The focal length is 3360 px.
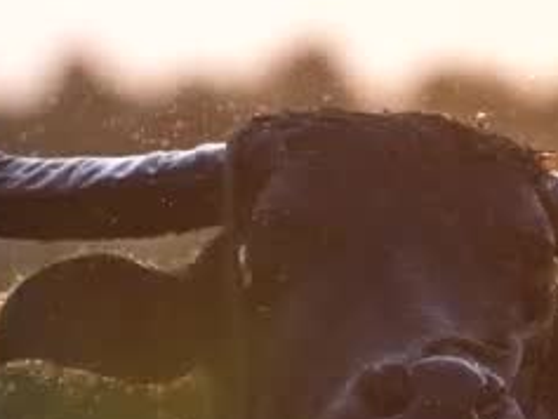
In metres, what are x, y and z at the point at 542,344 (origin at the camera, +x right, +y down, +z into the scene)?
(0.73, 0.38, 9.33)

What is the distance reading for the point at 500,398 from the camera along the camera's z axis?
7795 millimetres

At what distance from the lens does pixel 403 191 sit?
8973 millimetres

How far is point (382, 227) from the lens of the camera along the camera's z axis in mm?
8879

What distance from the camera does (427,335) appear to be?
846 cm

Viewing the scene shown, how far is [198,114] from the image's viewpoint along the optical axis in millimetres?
23057

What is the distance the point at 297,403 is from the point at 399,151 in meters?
0.79

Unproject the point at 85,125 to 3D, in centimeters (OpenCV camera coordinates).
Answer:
(-139, -60, 2426)

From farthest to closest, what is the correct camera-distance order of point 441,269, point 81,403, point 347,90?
point 347,90
point 81,403
point 441,269

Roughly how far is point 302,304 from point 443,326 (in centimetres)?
48

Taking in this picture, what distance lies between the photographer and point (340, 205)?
895 cm

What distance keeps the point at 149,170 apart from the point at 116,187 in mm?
111

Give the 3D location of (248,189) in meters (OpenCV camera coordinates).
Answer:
(-0.09, -0.06, 9.38)

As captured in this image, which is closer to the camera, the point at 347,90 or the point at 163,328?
the point at 163,328

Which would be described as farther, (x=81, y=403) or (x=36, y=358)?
(x=81, y=403)

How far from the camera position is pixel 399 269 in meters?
8.76

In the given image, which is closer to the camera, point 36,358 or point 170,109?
point 36,358

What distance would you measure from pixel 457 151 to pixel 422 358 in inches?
54.8

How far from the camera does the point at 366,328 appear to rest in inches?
339

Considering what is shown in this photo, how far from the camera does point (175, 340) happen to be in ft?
31.6

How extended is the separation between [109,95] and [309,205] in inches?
554

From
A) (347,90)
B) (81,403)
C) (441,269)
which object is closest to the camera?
(441,269)

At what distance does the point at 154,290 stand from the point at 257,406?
594mm
